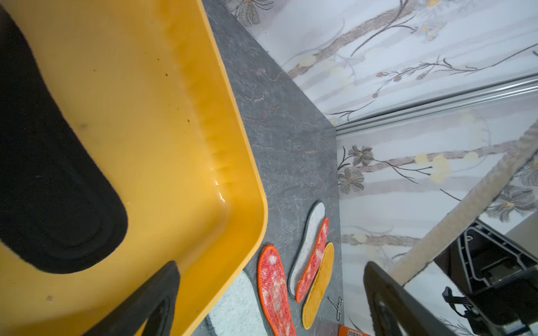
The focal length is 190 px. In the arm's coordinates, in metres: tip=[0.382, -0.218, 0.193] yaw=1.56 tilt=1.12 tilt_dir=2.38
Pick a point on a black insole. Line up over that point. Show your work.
Black insole: pixel (62, 210)
Spot straight below the gripper: (137, 245)
Offset right in the image ≈ -0.058 m
Offset up in the image ≈ 0.031 m
Image right, in the arm's axes = (cos(yaw), sin(yaw)) = (cos(1.56), sin(1.56)) = (0.011, 1.000)
Image up, in the arm's axes = (-sin(yaw), cos(yaw)) = (-1.000, 0.011)
Move = offset right × image right + offset up × image up = -0.058 × (0.011, 1.000) + 0.031 × (-1.000, 0.011) = (-0.032, -0.058) m
New position = tip + move = (0.382, -0.218) + (-0.032, -0.058) = (0.350, -0.276) m
Distance to move = √((-0.032)² + (-0.058)²) = 0.066 m
Lined up before moving (within 0.02 m)? 0.066 ≥ 0.02, so no
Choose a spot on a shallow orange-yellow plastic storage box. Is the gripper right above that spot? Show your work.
Shallow orange-yellow plastic storage box: pixel (127, 57)
Spot straight below the gripper: (137, 245)
Offset right in the image ≈ -0.040 m
Offset up in the image ≈ 0.181 m
Image right, in the arm's axes = (cos(yaw), sin(yaw)) = (cos(1.56), sin(1.56)) = (0.011, 1.000)
Image up, in the arm's axes = (-sin(yaw), cos(yaw)) = (-1.000, 0.011)
Move = offset right × image right + offset up × image up = -0.040 × (0.011, 1.000) + 0.181 × (-1.000, 0.011) = (-0.181, -0.038) m
New position = tip + move = (0.382, -0.218) + (-0.181, -0.038) = (0.201, -0.256) m
Distance to move = √((-0.181)² + (-0.038)²) = 0.185 m
Lined up (within 0.02 m)? 0.185 ≥ 0.02, so no
